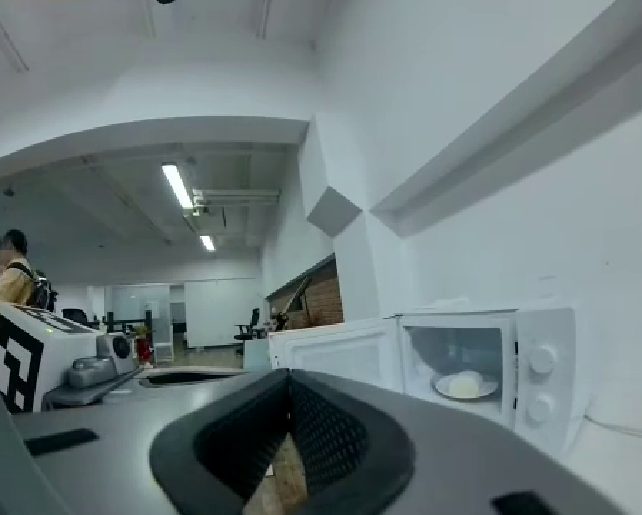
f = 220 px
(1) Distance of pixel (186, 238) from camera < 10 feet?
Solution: No.
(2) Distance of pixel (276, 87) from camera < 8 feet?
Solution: Yes.
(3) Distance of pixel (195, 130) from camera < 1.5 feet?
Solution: No.
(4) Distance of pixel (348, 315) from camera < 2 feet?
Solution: No.
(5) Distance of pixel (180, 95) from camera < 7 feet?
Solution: Yes.
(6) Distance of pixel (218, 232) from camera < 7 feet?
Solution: No.
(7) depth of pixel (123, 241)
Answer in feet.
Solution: 12.7 feet.
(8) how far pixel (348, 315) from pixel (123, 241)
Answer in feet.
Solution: 18.0 feet.
